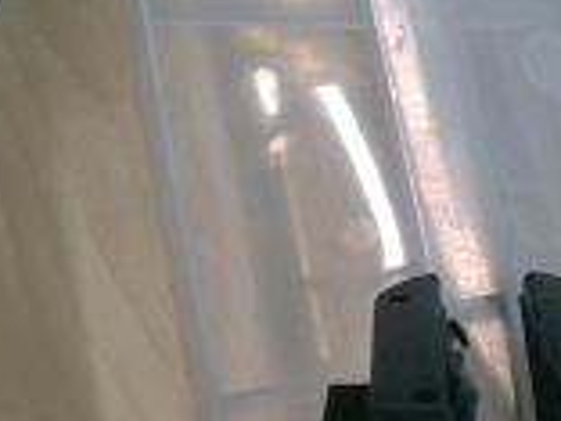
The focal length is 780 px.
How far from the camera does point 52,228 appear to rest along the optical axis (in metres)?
0.28

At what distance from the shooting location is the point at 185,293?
0.28 meters

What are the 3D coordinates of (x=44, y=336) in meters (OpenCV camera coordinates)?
(-0.074, 0.041, 0.265)

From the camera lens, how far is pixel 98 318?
272 millimetres

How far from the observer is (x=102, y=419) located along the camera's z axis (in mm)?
260

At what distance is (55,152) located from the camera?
288mm

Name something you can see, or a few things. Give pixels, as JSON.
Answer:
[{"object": "box", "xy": [418, 124]}]

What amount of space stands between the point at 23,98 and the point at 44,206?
0.04m

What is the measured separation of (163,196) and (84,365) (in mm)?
65

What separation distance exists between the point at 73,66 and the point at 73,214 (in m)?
0.06

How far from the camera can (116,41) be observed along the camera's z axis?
309mm

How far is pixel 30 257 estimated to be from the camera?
273 mm

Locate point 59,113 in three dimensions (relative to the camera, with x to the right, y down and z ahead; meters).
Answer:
(-0.075, -0.033, 0.294)

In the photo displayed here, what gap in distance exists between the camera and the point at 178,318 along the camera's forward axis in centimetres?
27.8
